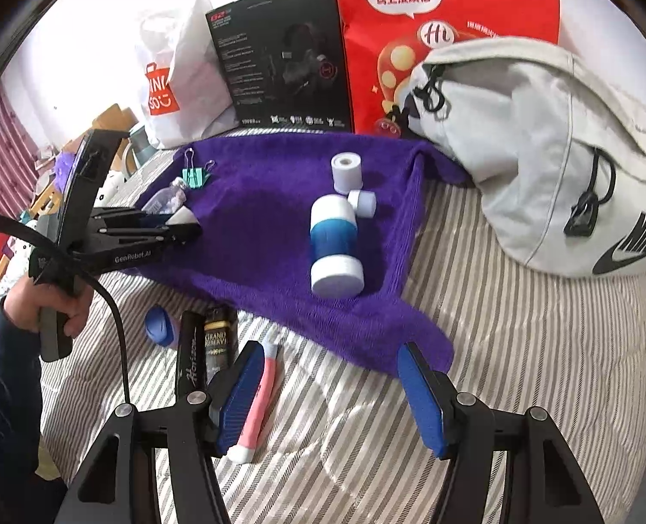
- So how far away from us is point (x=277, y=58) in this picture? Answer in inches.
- It's about 10.8 inches away.
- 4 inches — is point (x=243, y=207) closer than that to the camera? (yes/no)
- No
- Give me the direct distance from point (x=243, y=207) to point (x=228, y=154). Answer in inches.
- 4.6 inches or so.
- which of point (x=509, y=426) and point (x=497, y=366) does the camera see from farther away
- Point (x=497, y=366) is farther.
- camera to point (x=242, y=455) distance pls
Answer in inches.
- It's 5.1 inches away.
